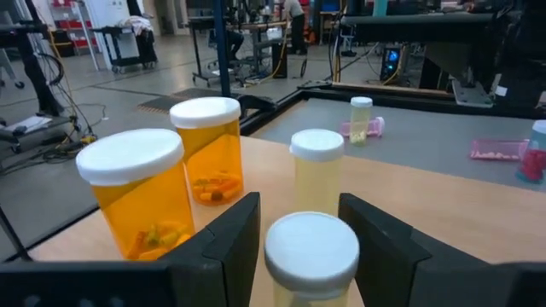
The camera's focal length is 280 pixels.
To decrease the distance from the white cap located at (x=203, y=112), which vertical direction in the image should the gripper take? up
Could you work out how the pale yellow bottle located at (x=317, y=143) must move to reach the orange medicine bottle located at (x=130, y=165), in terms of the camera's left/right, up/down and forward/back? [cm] left: 8.1; down: 1.0; back: 2.4
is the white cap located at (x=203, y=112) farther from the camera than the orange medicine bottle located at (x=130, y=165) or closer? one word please farther
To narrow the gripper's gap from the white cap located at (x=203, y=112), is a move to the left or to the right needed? left
